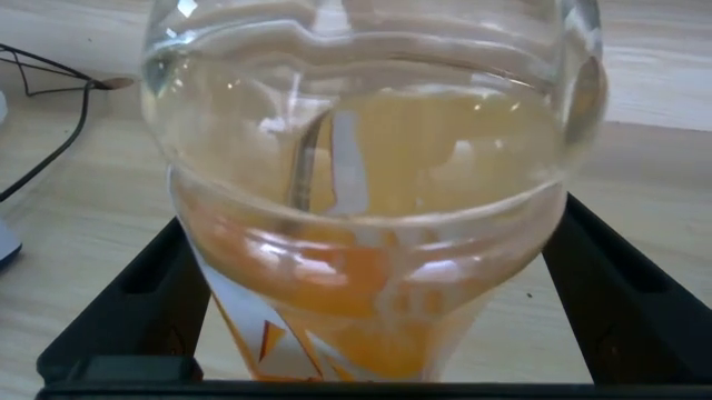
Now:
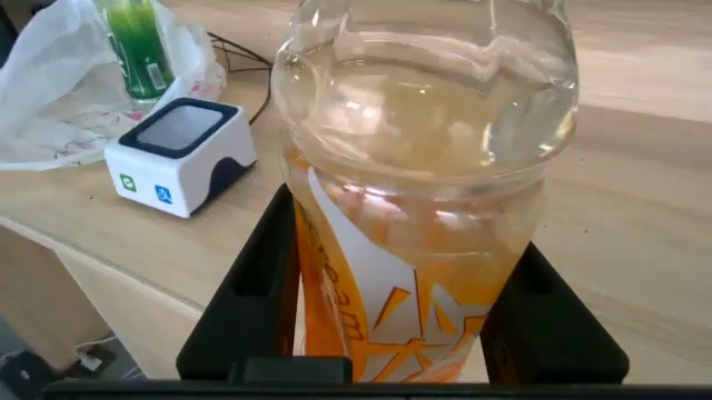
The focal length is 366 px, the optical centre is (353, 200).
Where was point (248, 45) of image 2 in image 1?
[58, 55]
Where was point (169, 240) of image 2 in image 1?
out of view
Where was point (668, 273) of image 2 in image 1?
hidden
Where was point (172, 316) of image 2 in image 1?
out of view
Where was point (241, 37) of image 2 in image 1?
[47, 45]
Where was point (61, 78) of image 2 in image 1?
out of view
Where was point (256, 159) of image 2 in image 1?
[21, 244]
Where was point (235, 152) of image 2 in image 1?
out of view
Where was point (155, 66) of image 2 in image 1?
out of view
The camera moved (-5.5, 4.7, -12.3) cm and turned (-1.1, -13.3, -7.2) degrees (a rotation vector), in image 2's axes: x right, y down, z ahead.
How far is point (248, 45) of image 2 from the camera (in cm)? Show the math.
Match in image 1: (58, 55)
Lens distortion: small
With the camera's turn undone = (58, 55) rotated by (1.1, 13.3, 7.2) degrees = (193, 40)
Shift in x = 193 − 248 = -55 px
Pixels from centre = 193 − 353 = -160 px
Depth = (focal length × move right − pixels from centre × move ahead) ÷ shift = (366 × (-5.5) − (-160) × (-12.3)) ÷ (-55) = (-2013 − 1968) ÷ (-55) = -3981 ÷ (-55) = 72.4 cm
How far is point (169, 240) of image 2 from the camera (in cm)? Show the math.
Match in image 1: out of view, so can't triangulate
Depth by eye ≈ 32.9 cm
